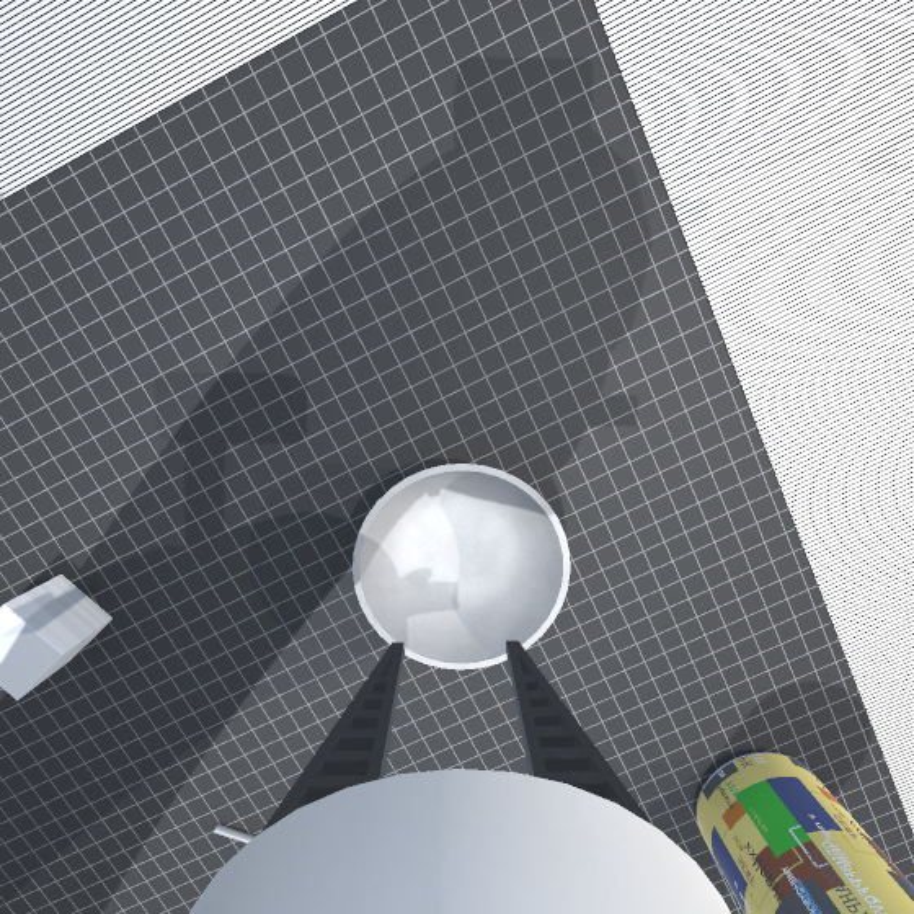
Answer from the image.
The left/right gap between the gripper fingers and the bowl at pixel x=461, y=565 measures 3 millimetres right.
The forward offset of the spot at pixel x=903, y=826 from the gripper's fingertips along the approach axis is 88 millimetres.
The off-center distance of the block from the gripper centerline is 175 millimetres left.
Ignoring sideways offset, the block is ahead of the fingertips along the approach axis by 59 millimetres.
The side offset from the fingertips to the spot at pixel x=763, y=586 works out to 152 millimetres right.
